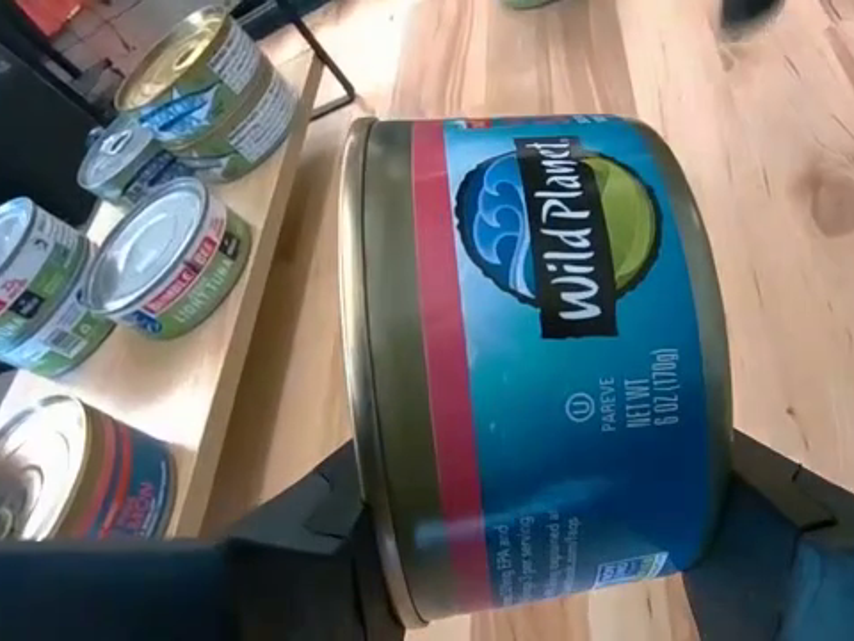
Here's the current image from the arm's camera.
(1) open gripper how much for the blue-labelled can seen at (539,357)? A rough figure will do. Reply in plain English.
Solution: The width across the blue-labelled can seen at (539,357) works out to 45 mm.
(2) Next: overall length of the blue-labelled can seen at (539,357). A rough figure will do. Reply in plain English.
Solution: The length of the blue-labelled can seen at (539,357) is about 67 mm.
